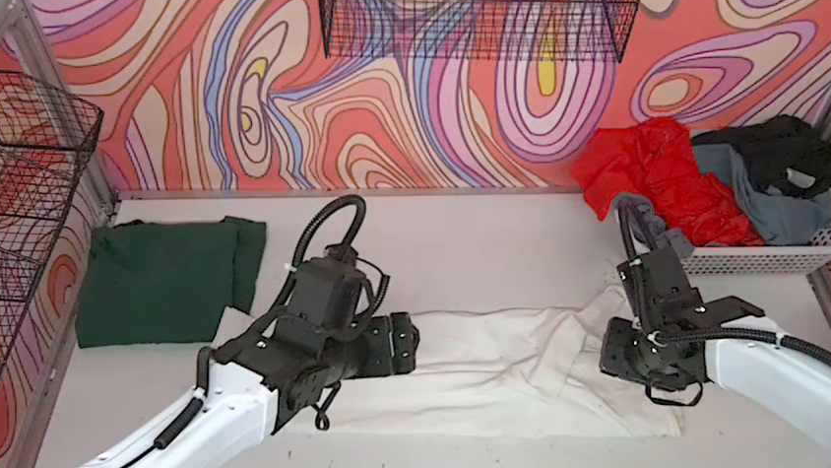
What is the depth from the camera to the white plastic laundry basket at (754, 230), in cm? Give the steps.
True span ≈ 14.4 cm
Edge pixels: (754, 182), (754, 278)
Apparent span = 278 − 182 = 96 px
Focal length ≈ 720 px
Distance = focal length × true span / apparent span = 720 × 14.4 / 96 = 108.0 cm
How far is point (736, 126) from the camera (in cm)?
120.5
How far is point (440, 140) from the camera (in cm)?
122.0
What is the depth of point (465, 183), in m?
1.288
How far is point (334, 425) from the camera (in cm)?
95.2
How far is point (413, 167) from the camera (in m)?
1.258
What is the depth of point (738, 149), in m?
1.152
